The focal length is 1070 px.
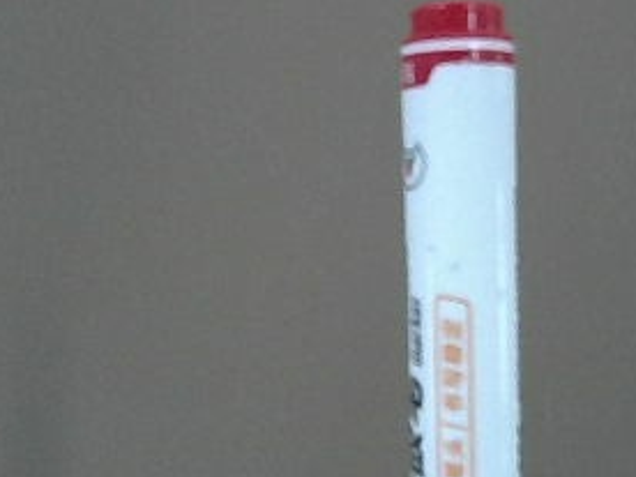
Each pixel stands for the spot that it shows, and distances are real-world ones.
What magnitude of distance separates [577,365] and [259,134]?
124 mm

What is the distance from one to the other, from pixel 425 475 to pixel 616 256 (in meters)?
0.211

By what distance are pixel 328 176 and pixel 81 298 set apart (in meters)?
0.090

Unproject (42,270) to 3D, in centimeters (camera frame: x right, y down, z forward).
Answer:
(-8.9, 1.0, 35.6)

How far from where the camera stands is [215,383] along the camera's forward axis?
0.349 m

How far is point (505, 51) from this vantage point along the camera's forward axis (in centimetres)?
12.7

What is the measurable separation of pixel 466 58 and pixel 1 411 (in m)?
0.277

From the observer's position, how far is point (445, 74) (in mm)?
126

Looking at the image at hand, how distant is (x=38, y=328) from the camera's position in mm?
358

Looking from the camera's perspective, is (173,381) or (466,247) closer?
(466,247)

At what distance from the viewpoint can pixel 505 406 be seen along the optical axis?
130mm

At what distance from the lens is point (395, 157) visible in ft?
1.102

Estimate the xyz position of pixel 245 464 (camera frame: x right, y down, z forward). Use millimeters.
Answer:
(-23, 73, 349)

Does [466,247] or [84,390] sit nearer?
[466,247]

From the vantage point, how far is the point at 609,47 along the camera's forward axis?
323 millimetres

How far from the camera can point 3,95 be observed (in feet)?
1.164

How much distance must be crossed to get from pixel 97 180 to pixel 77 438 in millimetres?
85

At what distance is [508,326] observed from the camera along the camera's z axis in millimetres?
129

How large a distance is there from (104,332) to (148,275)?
24 millimetres

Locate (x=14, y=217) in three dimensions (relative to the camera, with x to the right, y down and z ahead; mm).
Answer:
(-98, -7, 357)
